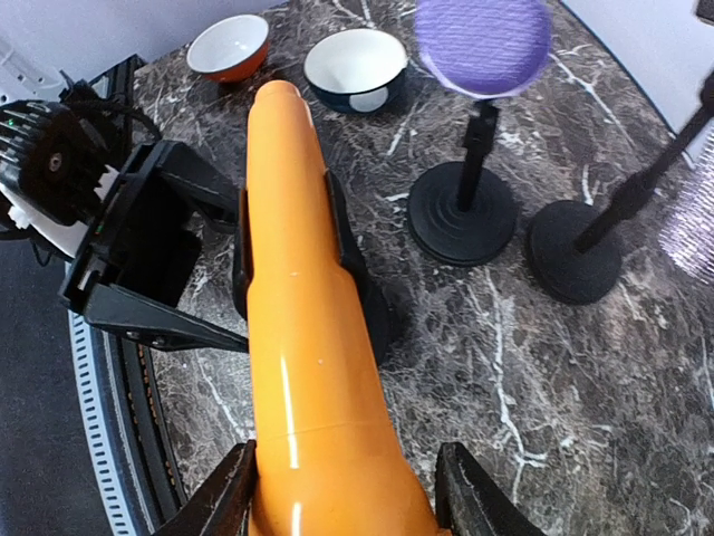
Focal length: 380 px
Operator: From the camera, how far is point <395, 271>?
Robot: about 36.6 centimetres
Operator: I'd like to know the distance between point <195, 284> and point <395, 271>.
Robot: about 21.3 centimetres
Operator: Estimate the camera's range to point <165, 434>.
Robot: about 35.0 centimetres
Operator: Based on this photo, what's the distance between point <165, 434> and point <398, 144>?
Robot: about 40.5 centimetres
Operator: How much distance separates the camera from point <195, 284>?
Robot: about 39.4 centimetres
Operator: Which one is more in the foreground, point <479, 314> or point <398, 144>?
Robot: point <479, 314>
